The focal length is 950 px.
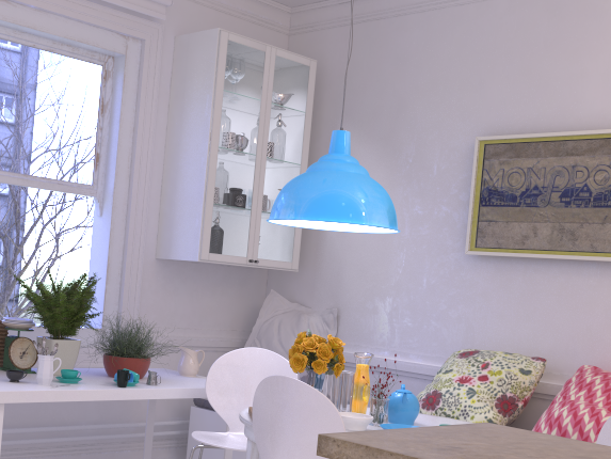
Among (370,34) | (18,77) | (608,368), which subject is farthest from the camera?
(370,34)

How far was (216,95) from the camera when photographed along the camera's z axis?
5343mm

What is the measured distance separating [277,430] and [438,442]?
1230 mm

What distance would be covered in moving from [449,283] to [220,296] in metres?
1.48

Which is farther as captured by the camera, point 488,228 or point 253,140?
point 253,140

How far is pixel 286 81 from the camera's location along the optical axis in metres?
5.75

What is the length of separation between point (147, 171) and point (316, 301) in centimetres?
133

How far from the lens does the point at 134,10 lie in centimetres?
529

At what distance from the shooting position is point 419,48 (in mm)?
5583

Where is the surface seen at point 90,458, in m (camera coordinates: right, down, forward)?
(-1.21, 1.29, 5.20)

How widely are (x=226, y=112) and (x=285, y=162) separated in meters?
0.55

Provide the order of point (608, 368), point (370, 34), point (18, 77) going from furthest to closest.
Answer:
point (370, 34) → point (18, 77) → point (608, 368)

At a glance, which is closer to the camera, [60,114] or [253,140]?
[60,114]

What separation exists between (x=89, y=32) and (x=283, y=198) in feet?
6.40

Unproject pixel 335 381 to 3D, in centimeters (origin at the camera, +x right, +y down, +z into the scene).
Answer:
(12, 61, 381)

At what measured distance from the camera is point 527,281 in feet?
16.2

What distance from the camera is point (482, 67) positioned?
5279 mm

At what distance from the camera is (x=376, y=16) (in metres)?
5.82

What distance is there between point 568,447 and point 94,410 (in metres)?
3.61

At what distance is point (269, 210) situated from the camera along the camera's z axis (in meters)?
5.67

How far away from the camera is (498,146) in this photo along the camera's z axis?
508 cm

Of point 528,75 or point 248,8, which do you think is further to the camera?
point 248,8

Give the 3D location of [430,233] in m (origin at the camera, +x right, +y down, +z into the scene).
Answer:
(0.70, 0.02, 5.39)
